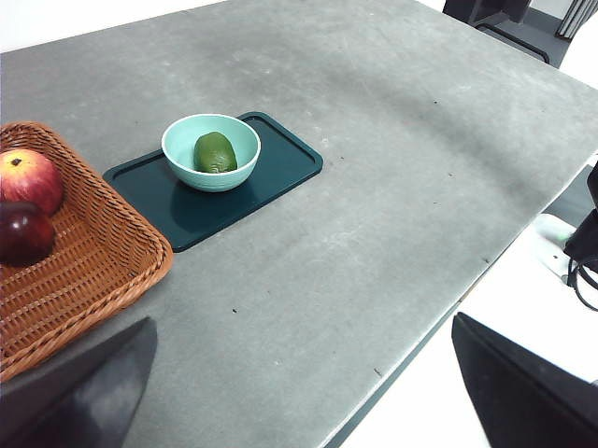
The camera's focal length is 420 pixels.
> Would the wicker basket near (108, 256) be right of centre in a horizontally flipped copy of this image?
yes
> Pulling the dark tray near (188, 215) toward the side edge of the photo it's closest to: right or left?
left
